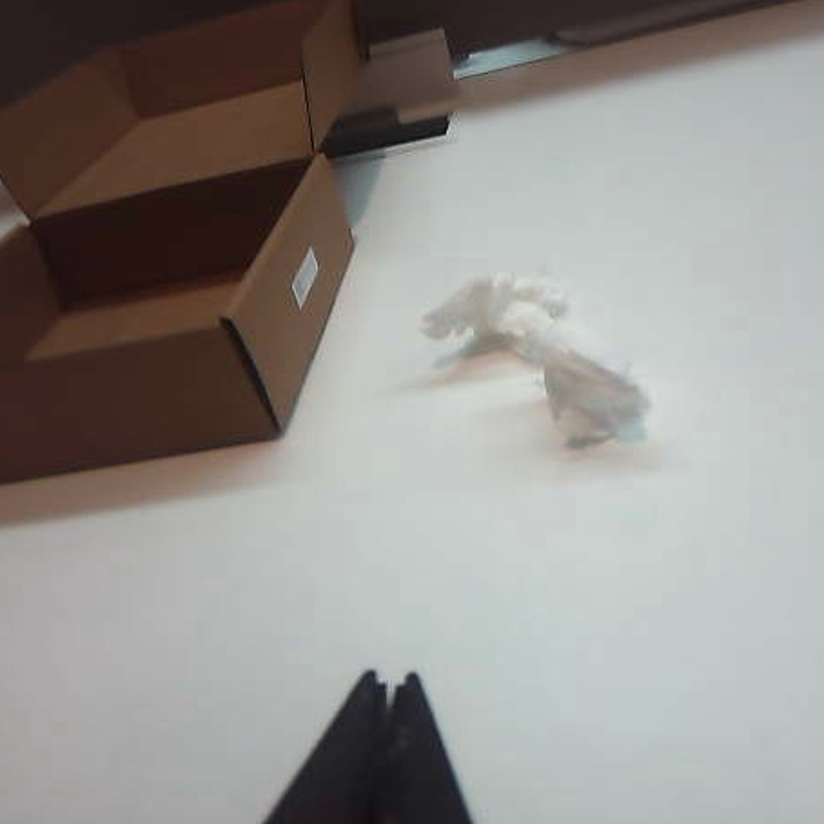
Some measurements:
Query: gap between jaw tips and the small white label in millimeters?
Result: 345 mm.
